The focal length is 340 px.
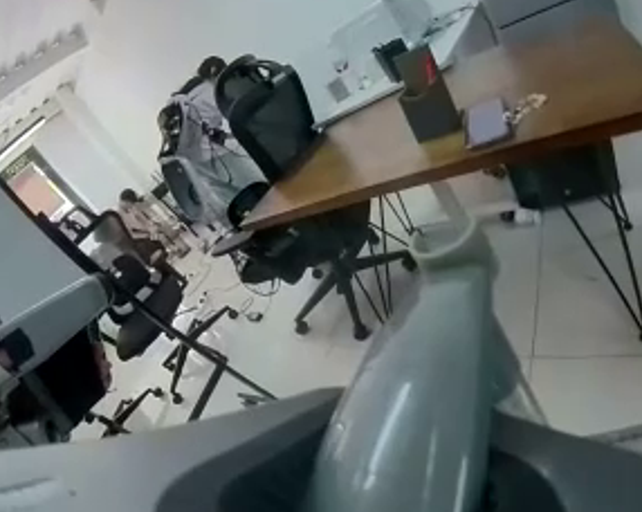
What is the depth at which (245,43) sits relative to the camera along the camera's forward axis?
2279mm

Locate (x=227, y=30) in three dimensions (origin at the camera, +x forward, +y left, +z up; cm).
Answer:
(225.3, 76.1, 168.5)

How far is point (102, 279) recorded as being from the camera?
0.22m

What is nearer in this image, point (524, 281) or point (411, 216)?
point (524, 281)

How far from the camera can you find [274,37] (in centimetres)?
213.3

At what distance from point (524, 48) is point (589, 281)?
2.515ft

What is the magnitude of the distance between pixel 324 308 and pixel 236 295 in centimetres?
93.9

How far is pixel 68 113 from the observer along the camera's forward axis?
395.6 cm

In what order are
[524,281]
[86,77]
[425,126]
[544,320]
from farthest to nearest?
1. [86,77]
2. [524,281]
3. [544,320]
4. [425,126]

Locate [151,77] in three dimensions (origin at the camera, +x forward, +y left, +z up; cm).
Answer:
(301.7, 175.0, 172.7)

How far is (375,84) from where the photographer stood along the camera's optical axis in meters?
1.16

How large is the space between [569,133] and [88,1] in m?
4.23

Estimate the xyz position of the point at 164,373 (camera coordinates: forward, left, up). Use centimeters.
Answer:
(227.2, 108.6, -82.0)

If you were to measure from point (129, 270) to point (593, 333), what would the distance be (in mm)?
2340

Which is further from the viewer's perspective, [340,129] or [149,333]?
[149,333]

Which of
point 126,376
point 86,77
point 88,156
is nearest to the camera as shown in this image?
point 126,376

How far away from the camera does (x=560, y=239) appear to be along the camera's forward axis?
3.571ft

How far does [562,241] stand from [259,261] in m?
1.14

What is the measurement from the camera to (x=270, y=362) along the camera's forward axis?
168.9 centimetres

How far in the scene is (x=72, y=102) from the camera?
389.9 centimetres

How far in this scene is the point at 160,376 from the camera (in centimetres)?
229.6

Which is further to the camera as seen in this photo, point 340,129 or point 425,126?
point 340,129

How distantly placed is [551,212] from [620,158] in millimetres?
437
